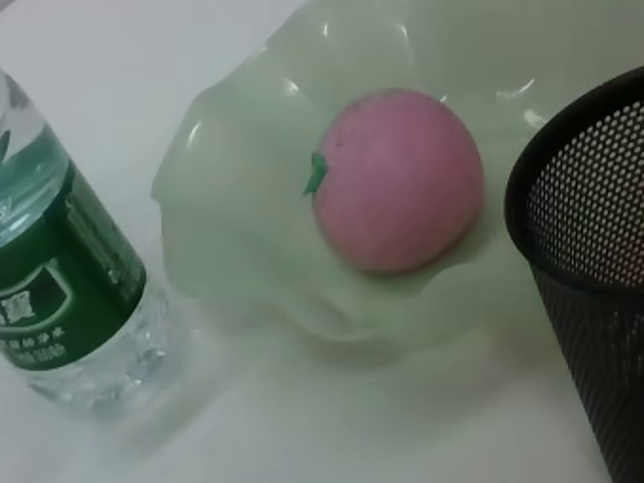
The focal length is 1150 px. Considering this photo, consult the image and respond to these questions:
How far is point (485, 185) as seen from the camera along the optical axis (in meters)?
0.45

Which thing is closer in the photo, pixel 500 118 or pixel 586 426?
pixel 586 426

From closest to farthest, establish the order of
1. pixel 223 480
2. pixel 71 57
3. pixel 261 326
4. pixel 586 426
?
pixel 586 426
pixel 223 480
pixel 261 326
pixel 71 57

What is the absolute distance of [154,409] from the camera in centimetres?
43.2

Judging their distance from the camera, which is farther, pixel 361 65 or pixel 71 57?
pixel 71 57

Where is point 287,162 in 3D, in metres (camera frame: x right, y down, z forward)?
(-0.014, -0.033, 0.481)

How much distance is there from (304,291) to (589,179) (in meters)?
0.14

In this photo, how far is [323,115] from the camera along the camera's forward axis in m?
0.50

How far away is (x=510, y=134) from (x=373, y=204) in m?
0.09

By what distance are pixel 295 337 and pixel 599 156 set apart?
165 millimetres

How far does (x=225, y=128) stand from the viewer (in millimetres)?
475

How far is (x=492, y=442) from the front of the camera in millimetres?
359

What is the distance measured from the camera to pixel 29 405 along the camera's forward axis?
1.524ft

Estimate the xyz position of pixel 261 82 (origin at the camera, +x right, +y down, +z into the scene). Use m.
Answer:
(-0.026, -0.067, 0.491)

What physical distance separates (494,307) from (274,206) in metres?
0.12

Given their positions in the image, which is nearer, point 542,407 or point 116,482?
point 542,407

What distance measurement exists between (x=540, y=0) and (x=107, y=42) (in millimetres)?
316

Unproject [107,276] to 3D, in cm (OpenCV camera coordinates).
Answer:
(-7.5, 1.2, 40.0)

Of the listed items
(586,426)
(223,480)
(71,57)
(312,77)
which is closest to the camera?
(586,426)

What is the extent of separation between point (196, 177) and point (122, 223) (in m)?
0.10

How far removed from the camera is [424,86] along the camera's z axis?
497 millimetres

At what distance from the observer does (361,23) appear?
50.1cm

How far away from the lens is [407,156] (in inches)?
15.71
